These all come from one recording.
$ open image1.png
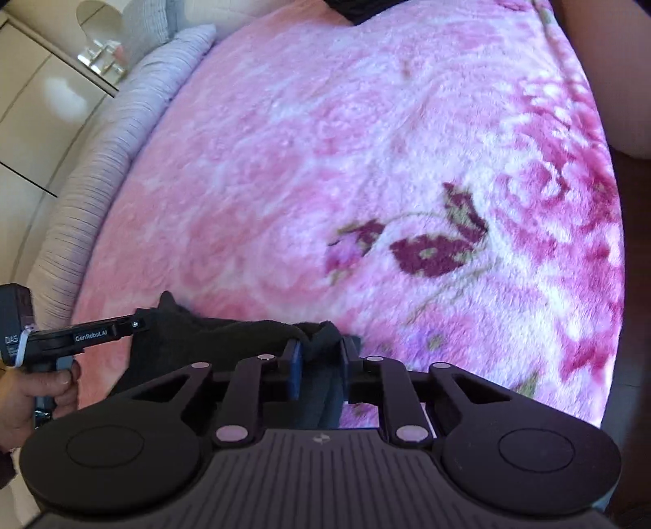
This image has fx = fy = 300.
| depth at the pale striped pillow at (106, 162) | 61.1 cm. |
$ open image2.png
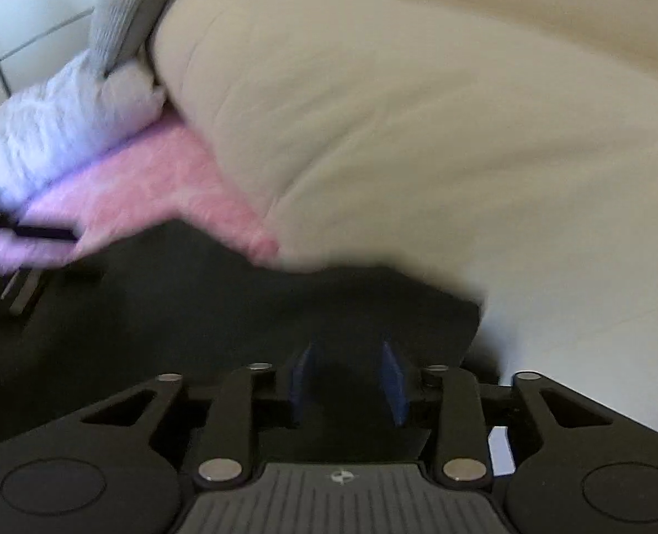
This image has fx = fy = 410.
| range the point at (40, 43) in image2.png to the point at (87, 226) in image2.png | 155.9 cm. |
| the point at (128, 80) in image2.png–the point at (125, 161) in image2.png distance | 16.8 cm. |
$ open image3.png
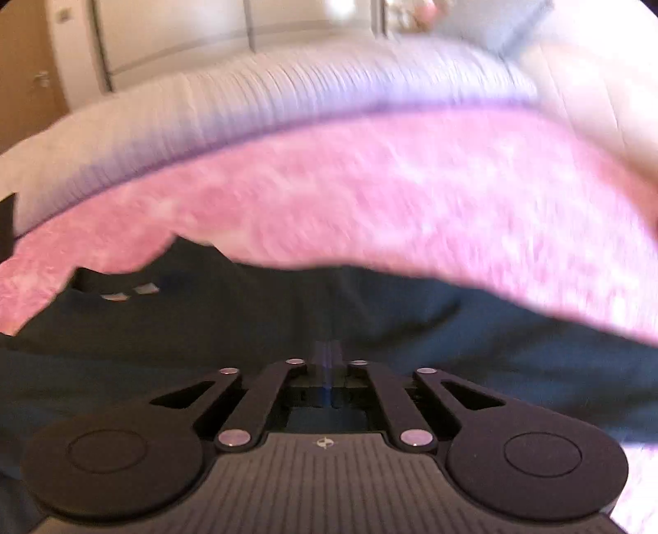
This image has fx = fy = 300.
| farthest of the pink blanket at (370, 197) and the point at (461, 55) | The point at (461, 55). |
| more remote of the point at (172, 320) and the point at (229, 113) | The point at (229, 113). |
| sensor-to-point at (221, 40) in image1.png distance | 76.7 cm. |
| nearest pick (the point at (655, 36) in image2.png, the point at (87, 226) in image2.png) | The point at (655, 36) in image2.png. |
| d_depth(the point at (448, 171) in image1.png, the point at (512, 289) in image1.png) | 4.4 cm. |
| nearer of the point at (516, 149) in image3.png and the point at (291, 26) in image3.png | The point at (516, 149) in image3.png. |
